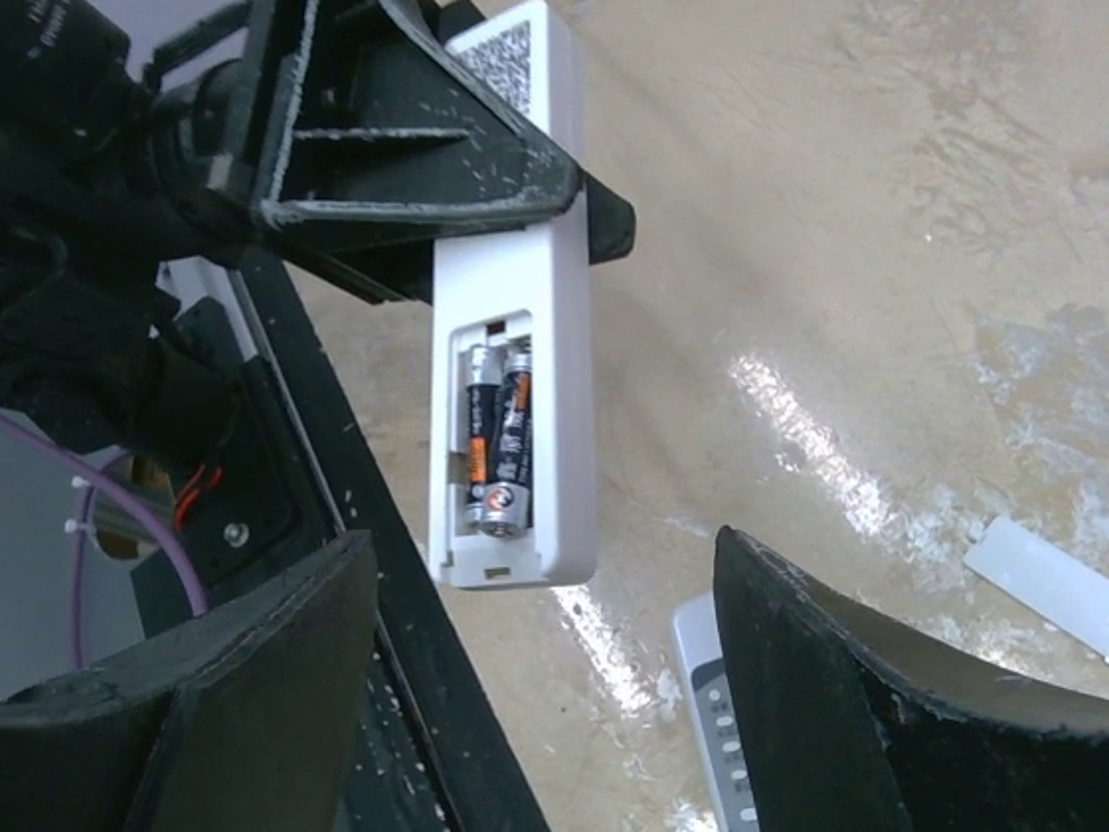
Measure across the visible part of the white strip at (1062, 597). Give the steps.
Actual span ≈ 2.4 cm
Edge pixels: (1049, 619), (1083, 563)
Apparent span = sqrt((1083 - 1049)^2 + (619 - 563)^2) = 66 px
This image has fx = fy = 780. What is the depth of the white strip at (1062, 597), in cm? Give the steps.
Depth = focal length * actual span / apparent span = 780 * 2.4 / 66 = 28.4 cm
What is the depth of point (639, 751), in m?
0.31
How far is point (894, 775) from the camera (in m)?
0.07
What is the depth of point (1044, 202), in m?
0.33
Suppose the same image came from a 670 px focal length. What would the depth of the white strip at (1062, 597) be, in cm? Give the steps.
Depth = focal length * actual span / apparent span = 670 * 2.4 / 66 = 24.4 cm
